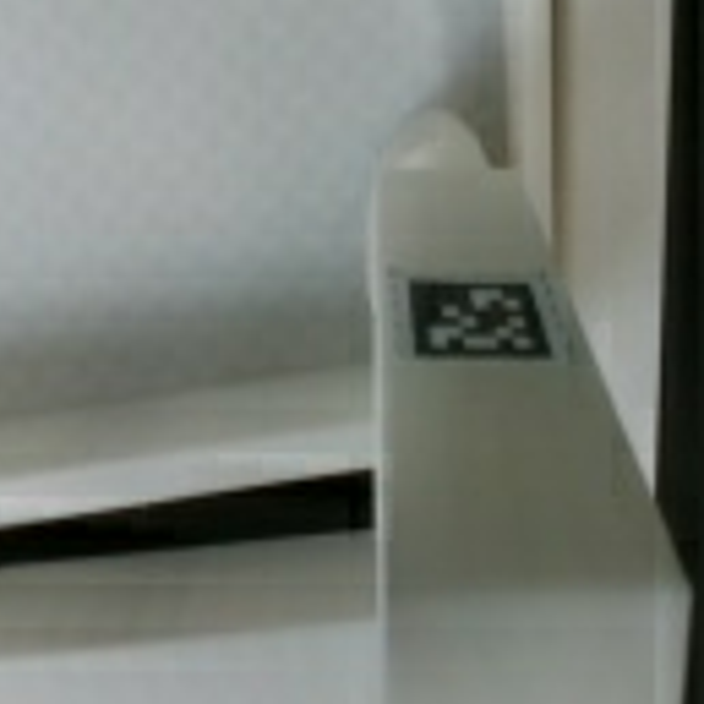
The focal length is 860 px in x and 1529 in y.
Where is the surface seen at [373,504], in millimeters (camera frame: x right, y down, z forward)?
(6, 24, 235)

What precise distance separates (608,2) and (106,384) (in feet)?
0.444

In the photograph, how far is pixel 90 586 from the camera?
0.752ft

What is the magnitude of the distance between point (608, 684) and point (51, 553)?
7.35 inches

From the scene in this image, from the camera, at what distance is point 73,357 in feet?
0.745

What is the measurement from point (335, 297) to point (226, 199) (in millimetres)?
31

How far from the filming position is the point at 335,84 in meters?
0.215

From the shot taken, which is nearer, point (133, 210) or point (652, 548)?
point (652, 548)

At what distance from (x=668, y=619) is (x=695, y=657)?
0.177m

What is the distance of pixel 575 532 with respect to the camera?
90 millimetres

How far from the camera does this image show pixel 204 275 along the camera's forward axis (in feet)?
0.732

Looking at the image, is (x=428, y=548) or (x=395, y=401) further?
(x=395, y=401)

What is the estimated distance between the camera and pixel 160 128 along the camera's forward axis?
8.53 inches

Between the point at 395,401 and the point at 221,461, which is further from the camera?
the point at 221,461

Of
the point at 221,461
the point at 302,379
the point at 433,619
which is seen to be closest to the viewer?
the point at 433,619

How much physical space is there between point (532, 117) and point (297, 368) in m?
0.072

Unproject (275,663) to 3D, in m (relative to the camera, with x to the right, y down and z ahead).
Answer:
(-0.019, 0.044, 0.215)

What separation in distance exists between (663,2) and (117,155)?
13.0 centimetres

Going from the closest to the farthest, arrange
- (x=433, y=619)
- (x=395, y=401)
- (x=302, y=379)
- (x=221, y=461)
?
(x=433, y=619), (x=395, y=401), (x=221, y=461), (x=302, y=379)

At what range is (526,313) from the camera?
0.131 metres

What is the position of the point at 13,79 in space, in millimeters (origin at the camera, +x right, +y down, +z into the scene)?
(-81, -37, 215)

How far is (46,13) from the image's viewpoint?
0.696 ft

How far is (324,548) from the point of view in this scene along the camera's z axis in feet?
0.756
